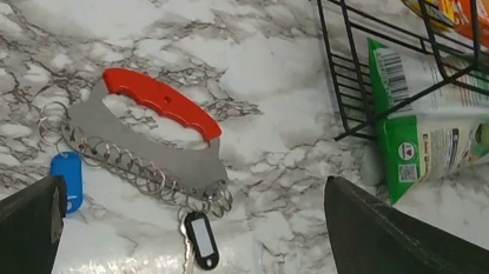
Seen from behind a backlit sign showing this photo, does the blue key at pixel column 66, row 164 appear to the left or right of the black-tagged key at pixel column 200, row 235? Right
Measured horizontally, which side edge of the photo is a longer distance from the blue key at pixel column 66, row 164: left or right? Right
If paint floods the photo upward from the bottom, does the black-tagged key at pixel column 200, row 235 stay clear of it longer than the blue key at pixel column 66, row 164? No
